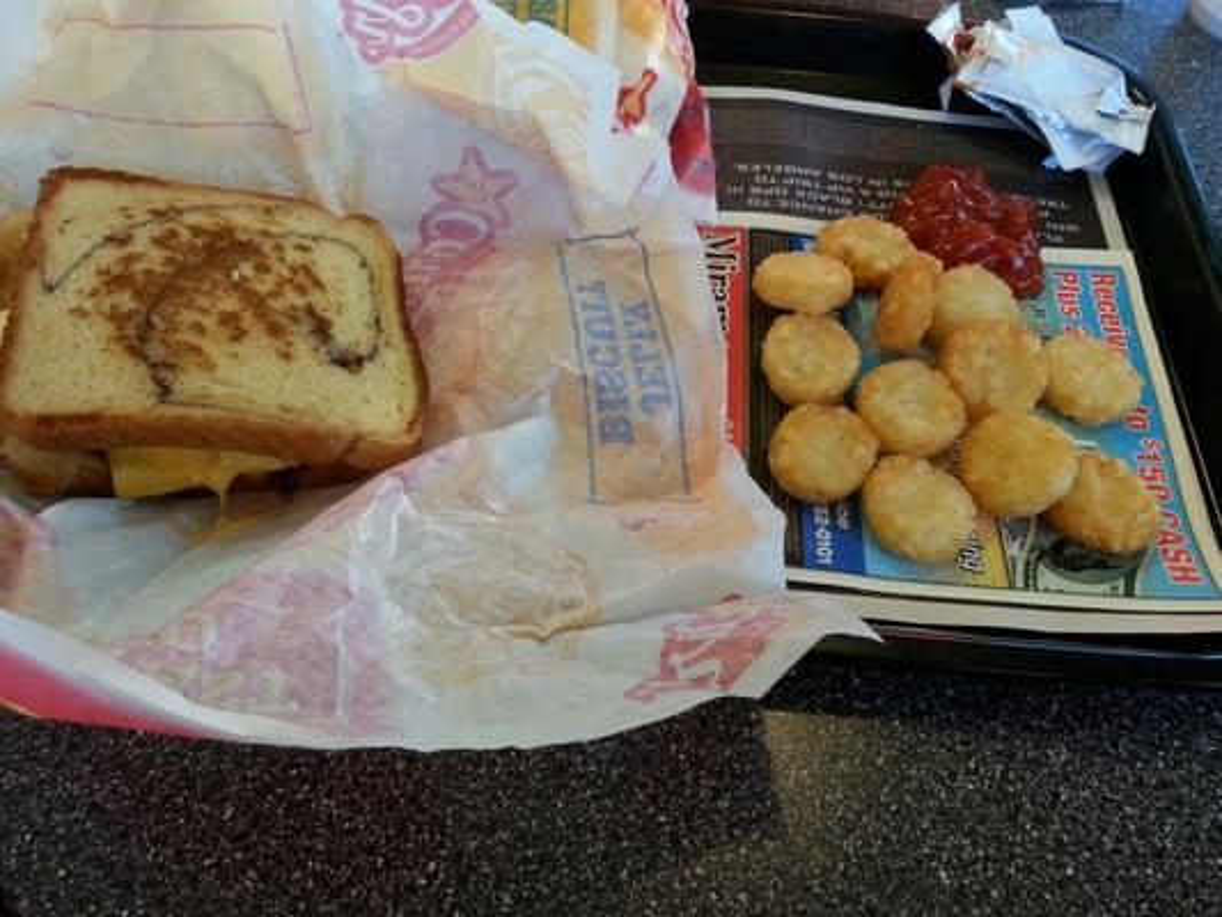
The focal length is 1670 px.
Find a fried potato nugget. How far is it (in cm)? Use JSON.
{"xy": [918, 510], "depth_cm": 45.6}
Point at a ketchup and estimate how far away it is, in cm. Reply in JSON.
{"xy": [973, 225], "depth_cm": 53.0}
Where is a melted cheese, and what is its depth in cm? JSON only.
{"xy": [182, 471], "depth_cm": 44.3}
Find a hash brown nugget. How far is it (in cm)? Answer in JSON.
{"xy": [1016, 464], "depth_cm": 46.4}
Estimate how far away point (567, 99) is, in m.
0.48
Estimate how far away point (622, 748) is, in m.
0.41
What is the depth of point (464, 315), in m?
0.48
